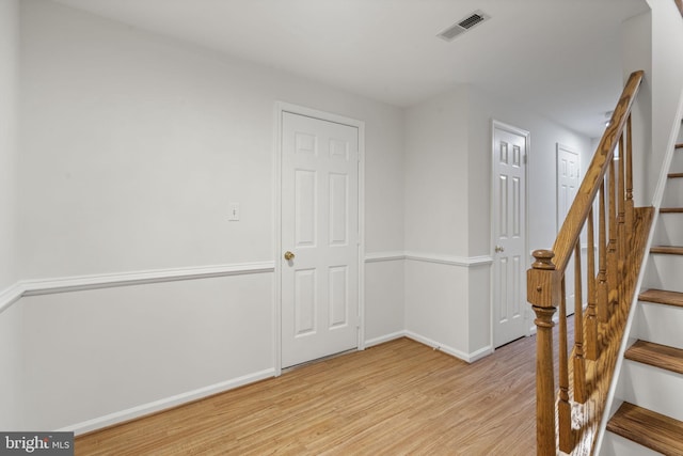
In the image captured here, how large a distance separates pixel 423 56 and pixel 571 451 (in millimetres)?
2418

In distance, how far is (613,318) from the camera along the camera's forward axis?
1315 millimetres

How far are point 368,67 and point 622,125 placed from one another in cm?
173

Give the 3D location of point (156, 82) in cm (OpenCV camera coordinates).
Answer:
(-122, -96, 206)

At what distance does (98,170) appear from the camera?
6.17ft

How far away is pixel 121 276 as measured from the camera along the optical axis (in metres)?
1.94

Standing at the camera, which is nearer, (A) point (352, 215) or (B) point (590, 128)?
(A) point (352, 215)

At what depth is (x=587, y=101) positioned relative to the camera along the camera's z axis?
3186 millimetres

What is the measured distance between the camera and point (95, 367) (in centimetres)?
186

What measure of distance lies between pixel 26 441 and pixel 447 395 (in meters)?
2.42

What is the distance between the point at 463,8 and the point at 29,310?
2.95 m

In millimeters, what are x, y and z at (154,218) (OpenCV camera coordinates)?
(-1229, -63, 2049)

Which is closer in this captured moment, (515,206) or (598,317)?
(598,317)

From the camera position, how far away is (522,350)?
118 inches

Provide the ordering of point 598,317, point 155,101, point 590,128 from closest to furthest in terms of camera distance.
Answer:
1. point 598,317
2. point 155,101
3. point 590,128

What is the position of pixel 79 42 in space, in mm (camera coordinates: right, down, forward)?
(-1534, -1087, 1827)

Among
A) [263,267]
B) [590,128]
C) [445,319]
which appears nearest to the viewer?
[263,267]

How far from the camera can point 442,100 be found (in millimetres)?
2996

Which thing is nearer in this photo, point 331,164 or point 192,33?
point 192,33

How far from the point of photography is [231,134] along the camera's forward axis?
2.33 meters

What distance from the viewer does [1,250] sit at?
142 cm

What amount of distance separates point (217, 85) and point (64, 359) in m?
1.97

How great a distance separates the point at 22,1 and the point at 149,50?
590mm
